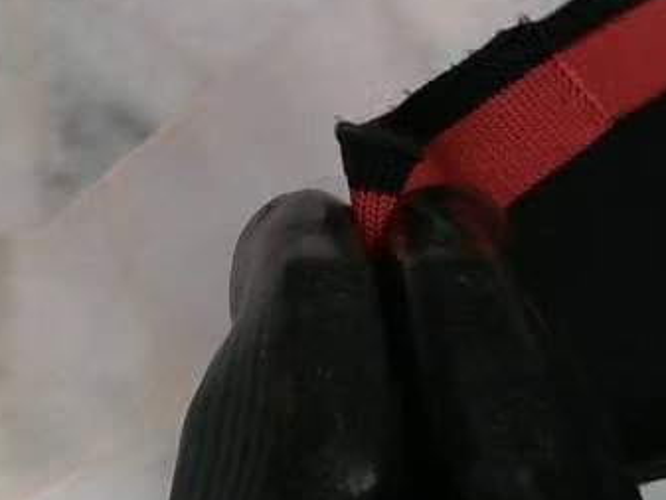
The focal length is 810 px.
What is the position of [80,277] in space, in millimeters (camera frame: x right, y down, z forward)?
(-202, 22, 639)

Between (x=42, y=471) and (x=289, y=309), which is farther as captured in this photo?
(x=42, y=471)

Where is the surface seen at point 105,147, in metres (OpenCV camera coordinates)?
(-0.188, -0.085, 0.655)

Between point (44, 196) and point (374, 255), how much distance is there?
23.79 inches

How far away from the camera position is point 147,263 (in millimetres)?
652

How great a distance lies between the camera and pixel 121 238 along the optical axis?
0.649 metres

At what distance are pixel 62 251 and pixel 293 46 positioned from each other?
27.4 cm

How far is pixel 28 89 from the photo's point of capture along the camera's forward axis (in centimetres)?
64.8

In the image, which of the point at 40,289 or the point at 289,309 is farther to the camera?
the point at 40,289

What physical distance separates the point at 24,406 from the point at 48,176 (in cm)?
17.9

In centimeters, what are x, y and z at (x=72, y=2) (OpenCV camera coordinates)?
(-22.8, -21.5, 67.6)

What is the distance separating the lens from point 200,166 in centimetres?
67.5

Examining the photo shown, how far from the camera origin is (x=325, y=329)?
0.211ft

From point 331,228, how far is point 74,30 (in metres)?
0.658

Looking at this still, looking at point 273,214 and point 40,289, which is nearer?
point 273,214

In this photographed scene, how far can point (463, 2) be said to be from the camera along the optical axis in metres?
0.756

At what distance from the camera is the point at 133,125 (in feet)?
2.182

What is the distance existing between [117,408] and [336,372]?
2.002ft

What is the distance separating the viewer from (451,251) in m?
0.073

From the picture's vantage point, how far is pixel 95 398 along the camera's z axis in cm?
63.4

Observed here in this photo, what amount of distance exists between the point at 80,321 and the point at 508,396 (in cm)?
61.6
